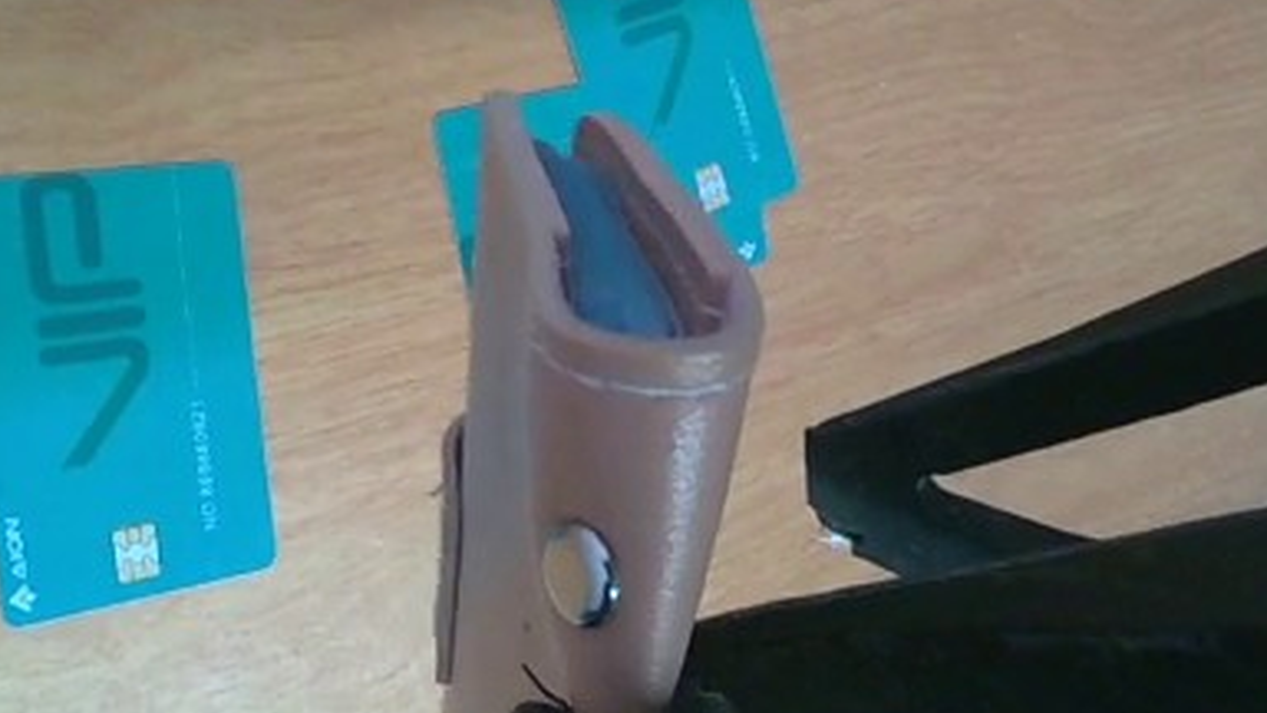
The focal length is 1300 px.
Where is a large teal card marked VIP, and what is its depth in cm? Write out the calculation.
Position in the image: (97, 278)
Edges: (87, 173), (145, 595)
Apparent size = √((145 − 87)² + (595 − 173)²) = 426 px
True size ≈ 8.4 cm
Depth = focal length × true size ÷ apparent size = 1300 × 8.4 ÷ 426 = 25.6 cm
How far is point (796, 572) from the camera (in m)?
0.349
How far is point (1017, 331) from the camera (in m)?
0.389
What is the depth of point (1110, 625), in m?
0.087
